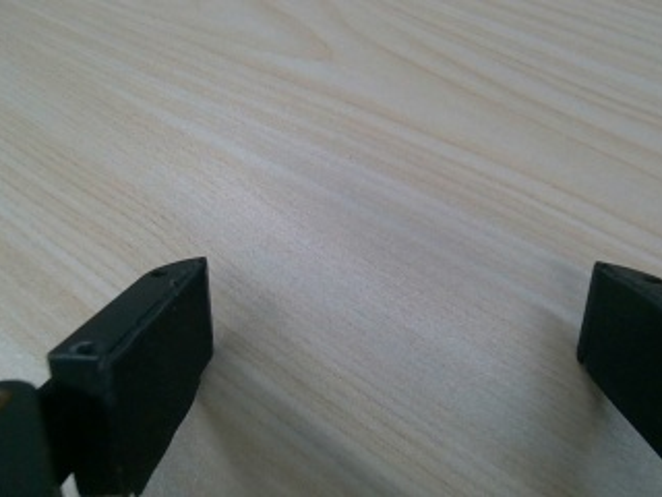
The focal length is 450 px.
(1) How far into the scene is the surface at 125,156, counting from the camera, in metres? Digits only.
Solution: 0.134
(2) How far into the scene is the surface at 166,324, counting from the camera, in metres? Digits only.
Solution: 0.068
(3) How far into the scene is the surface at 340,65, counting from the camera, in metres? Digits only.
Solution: 0.148
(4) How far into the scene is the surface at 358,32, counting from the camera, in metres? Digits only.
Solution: 0.156
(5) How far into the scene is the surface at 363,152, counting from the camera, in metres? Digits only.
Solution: 0.130
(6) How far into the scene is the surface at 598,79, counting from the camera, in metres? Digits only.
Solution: 0.140
